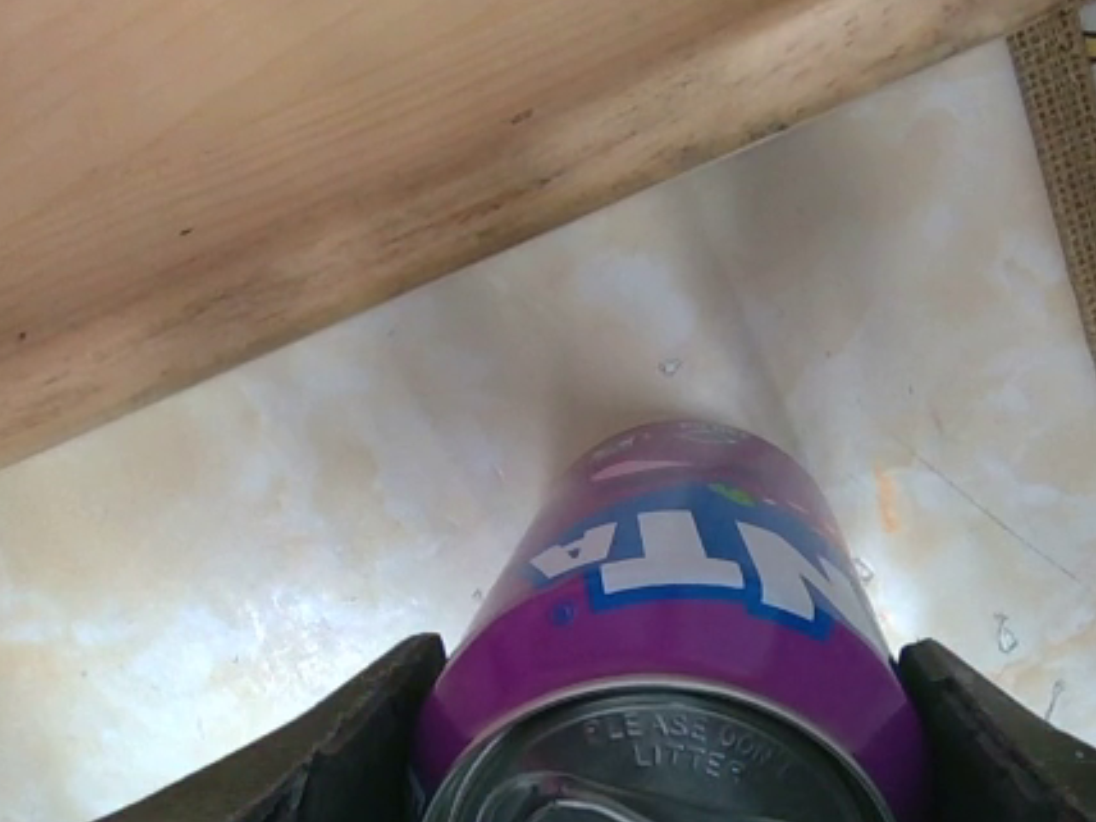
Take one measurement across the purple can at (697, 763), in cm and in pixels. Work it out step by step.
True span ≈ 5.8 cm
Endpoints: (413, 757), (927, 768)
Apparent span = √((927 - 413)² + (768 - 757)²) = 514 px
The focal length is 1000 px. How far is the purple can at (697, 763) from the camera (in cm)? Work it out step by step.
Distance = focal length × true span / apparent span = 1000 × 5.8 / 514 = 11.3 cm
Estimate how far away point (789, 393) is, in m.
0.209
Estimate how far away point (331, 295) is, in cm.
14.6
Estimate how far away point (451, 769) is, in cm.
10.5
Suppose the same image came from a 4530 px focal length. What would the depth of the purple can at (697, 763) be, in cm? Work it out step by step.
Distance = focal length × true span / apparent span = 4530 × 5.8 / 514 = 51.1 cm
